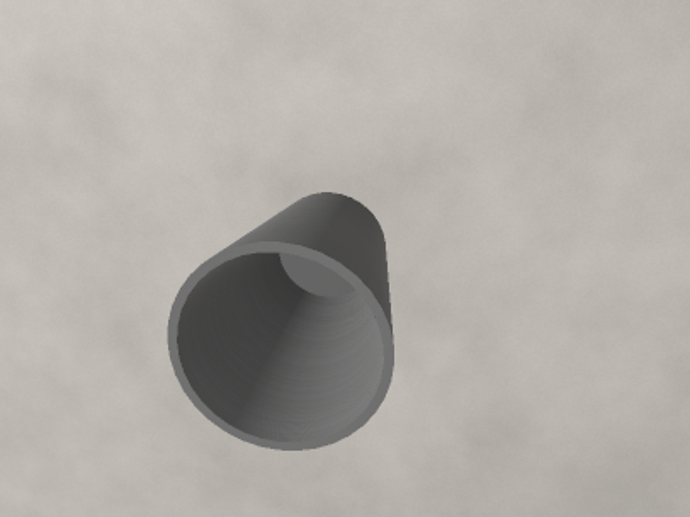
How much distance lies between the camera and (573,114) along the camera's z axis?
0.26 metres

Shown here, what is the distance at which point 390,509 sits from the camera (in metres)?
0.33

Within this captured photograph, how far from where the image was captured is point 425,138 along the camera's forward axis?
0.893 ft

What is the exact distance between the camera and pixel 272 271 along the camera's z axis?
28.3cm

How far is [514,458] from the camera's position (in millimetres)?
314

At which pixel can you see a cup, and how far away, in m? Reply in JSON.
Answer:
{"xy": [289, 327], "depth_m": 0.269}

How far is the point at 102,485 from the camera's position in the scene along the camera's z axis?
1.153 ft

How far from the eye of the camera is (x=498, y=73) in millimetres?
261
